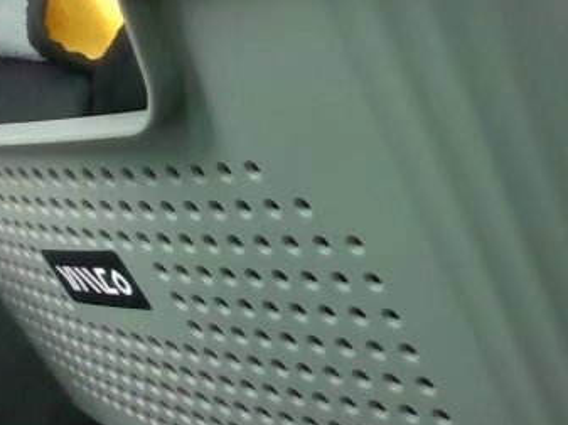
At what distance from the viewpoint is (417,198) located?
0.723 feet

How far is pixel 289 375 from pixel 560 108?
0.131 meters

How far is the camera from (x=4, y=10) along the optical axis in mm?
388

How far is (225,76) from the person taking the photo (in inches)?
9.04

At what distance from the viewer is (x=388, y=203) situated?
0.227 m

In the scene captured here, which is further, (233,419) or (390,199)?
(233,419)

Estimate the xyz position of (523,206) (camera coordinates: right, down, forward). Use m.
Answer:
(0.051, -0.001, 0.213)

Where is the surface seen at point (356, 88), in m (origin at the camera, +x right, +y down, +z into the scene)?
(0.015, -0.026, 0.209)

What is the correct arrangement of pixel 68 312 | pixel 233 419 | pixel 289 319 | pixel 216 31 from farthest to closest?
pixel 68 312 > pixel 233 419 > pixel 289 319 > pixel 216 31

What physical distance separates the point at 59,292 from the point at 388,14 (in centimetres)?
23.4

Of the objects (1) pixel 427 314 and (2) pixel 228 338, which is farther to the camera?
(2) pixel 228 338

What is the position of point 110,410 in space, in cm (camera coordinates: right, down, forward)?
(-7.4, 8.5, 44.9)

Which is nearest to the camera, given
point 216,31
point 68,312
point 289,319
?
point 216,31

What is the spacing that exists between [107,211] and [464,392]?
0.126 m

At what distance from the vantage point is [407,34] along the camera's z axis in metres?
0.196

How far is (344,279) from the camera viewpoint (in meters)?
0.261

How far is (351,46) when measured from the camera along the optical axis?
20.3cm

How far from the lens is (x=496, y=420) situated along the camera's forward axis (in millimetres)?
251

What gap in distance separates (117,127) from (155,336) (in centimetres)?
10.5

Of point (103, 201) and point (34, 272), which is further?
point (34, 272)

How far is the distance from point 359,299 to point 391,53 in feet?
0.255

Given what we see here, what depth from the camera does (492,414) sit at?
0.823 feet

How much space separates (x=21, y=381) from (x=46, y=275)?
212 millimetres
